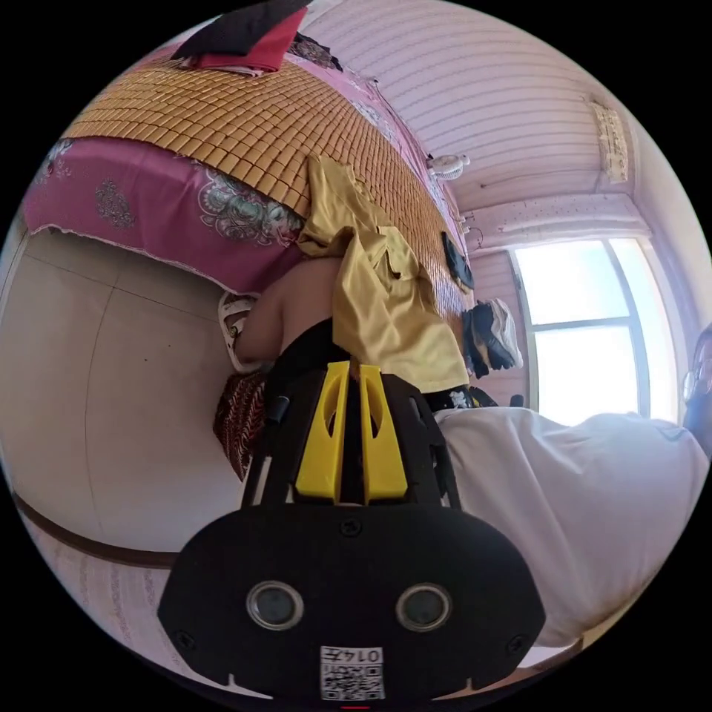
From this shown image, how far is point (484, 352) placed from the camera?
0.997 metres

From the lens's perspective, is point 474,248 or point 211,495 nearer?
point 211,495

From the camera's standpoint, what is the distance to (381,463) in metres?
0.069

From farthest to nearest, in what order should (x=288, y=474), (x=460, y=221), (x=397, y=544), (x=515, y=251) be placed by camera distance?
(x=515, y=251) → (x=460, y=221) → (x=288, y=474) → (x=397, y=544)

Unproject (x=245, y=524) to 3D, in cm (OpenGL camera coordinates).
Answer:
(-3.2, -4.5, -4.3)

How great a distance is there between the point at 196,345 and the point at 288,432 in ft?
2.558

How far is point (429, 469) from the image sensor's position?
0.066 m

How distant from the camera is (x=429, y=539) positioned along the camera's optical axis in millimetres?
42

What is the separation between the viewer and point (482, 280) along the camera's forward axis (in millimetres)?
2020

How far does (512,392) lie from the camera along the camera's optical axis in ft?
5.917

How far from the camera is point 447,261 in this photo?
101.2 centimetres

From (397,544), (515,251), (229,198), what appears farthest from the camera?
(515,251)

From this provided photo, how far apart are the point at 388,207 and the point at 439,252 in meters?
0.494

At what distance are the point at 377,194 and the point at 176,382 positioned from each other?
2.978 ft

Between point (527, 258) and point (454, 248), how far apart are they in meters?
1.707

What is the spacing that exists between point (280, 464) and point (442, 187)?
7.364 feet

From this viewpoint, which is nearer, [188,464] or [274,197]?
[274,197]

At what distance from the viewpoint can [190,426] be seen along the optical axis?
1.898 ft

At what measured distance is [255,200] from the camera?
0.266 meters

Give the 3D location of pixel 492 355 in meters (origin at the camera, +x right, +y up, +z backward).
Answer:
(0.732, 0.043, -0.994)

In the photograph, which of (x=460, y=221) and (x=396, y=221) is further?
(x=460, y=221)

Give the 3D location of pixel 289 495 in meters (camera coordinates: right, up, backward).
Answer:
(-0.022, -0.043, -0.058)

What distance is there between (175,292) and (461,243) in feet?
6.416
